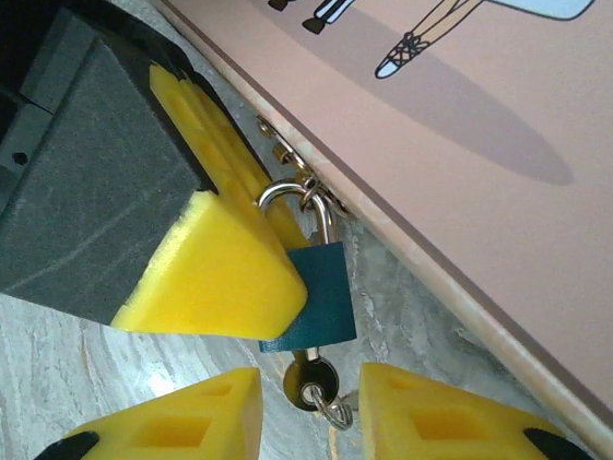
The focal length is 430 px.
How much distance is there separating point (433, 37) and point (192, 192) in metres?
0.07

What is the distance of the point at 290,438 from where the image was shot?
0.17m

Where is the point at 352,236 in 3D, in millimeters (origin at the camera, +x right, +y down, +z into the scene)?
(20, 3, 183)

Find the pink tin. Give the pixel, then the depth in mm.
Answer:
(480, 148), 85 mm

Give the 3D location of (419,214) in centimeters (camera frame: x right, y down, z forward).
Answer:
(2.2, -0.3, 8.4)

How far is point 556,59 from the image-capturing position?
0.09 metres

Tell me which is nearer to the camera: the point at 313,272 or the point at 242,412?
the point at 242,412

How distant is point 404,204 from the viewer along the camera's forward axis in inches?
3.37

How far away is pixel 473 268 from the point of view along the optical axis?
7.7cm

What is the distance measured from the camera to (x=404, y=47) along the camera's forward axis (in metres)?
0.10

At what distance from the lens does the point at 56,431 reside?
0.21m

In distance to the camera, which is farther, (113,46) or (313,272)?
(313,272)

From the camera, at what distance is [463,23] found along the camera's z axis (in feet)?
0.31

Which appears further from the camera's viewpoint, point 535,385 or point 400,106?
point 400,106

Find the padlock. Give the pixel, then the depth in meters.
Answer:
(321, 290), 0.102 meters

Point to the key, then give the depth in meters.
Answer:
(310, 380), 0.108 meters

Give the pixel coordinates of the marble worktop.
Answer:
[97, 366]

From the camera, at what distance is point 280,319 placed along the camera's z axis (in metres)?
0.10

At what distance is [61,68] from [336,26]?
6.4cm

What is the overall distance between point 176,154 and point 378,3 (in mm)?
66

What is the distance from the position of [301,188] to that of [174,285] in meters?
0.04
